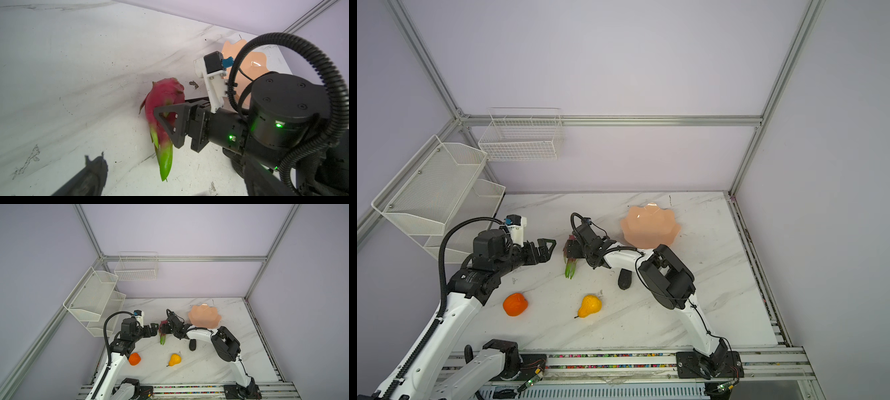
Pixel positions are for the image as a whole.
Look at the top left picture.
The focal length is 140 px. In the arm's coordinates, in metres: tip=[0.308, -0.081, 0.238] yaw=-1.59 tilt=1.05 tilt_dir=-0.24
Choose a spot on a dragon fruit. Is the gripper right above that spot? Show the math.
Dragon fruit: pixel (165, 97)
Where the gripper would land: (137, 170)
Error right in the picture ≈ 0.025 m
Error up in the picture ≈ 0.111 m
Picture right, in the arm's axes = (cos(yaw), sin(yaw)) = (cos(-1.59), sin(-1.59)) = (-0.019, -1.000)
Picture up, in the arm's axes = (-sin(yaw), cos(yaw)) = (1.000, -0.019)
Move = error right · picture right + error up · picture up = 0.025 · (-0.019, -1.000) + 0.111 · (1.000, -0.019) = (0.111, -0.027) m
Target = tip + move = (0.308, -0.081) + (0.111, -0.027) = (0.419, -0.108) m
Distance to move = √(0.111² + (-0.027)²) = 0.114 m
Lined up (within 0.02 m)? 0.114 ≥ 0.02, so no
